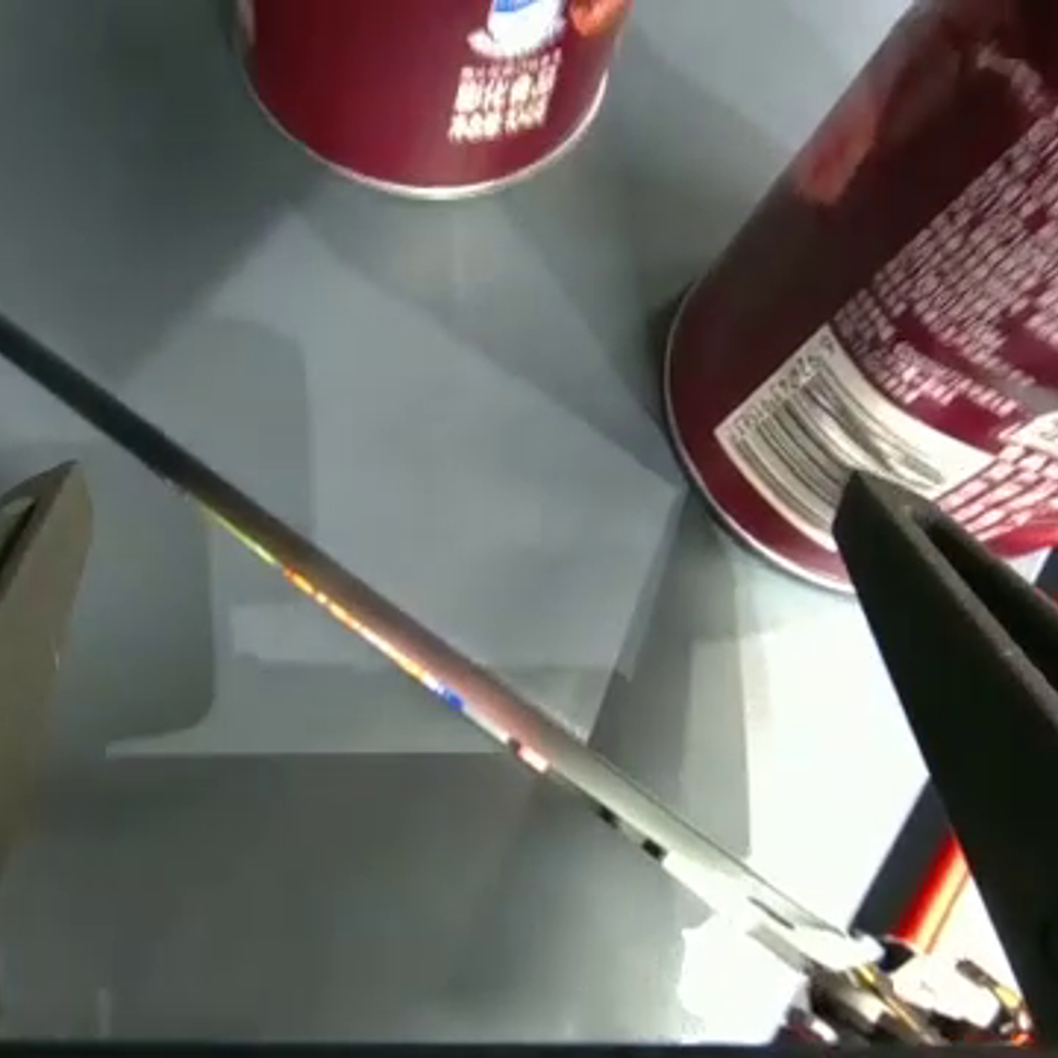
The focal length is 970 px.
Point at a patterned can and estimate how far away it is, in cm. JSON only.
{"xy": [436, 92], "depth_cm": 15.0}
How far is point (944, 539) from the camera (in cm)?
11.1
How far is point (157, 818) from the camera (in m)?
0.140
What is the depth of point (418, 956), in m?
0.137
